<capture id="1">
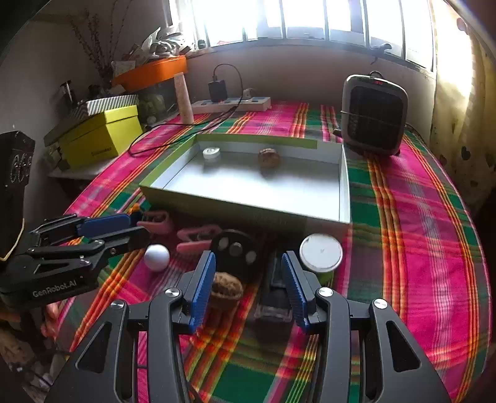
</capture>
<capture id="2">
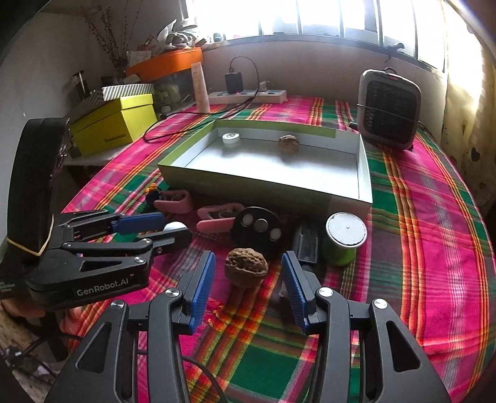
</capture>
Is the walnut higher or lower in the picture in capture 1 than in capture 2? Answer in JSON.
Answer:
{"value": "higher"}
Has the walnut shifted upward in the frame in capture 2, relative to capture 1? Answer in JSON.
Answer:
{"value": "no"}
